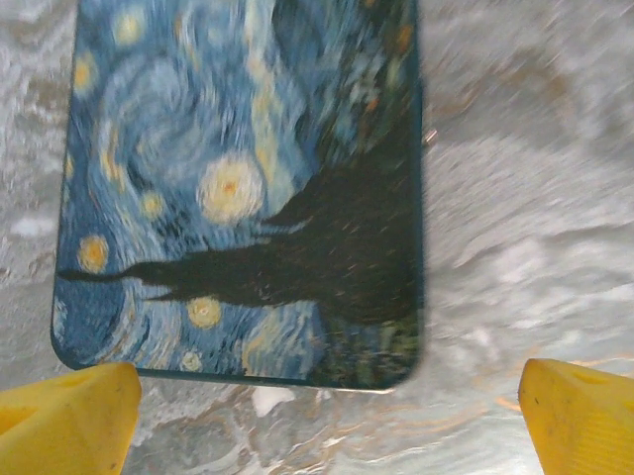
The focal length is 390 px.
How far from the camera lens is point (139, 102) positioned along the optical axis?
0.14 meters

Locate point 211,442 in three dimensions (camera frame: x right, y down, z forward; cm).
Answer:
(-5.3, 10.5, 19.7)

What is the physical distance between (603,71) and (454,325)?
134 mm

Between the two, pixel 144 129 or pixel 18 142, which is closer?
pixel 144 129

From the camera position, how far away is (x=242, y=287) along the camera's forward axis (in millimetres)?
123

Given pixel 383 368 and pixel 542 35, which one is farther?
pixel 542 35

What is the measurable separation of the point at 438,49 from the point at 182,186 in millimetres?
146

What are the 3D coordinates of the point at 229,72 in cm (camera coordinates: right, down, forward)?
(-2.9, -5.7, 13.3)

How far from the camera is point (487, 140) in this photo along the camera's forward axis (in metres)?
0.18

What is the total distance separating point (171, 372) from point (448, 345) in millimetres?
119

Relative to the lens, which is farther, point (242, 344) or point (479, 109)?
point (479, 109)

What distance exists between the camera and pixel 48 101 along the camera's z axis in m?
0.25

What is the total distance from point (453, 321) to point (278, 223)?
0.10m

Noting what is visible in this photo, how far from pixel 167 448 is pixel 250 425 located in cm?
4.9

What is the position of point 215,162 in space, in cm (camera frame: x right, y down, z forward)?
(-3.3, -2.5, 13.0)

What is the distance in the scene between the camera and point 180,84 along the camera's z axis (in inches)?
5.36

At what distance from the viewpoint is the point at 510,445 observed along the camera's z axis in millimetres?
165

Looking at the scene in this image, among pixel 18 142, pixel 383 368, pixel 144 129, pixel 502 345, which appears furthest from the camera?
pixel 18 142

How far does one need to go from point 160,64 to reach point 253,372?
0.11 m

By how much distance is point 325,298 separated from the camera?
11.7 centimetres

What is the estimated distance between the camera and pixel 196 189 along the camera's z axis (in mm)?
131

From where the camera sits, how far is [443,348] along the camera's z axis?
177 mm

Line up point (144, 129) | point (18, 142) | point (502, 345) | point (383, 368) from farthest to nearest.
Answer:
point (18, 142) > point (502, 345) > point (144, 129) > point (383, 368)
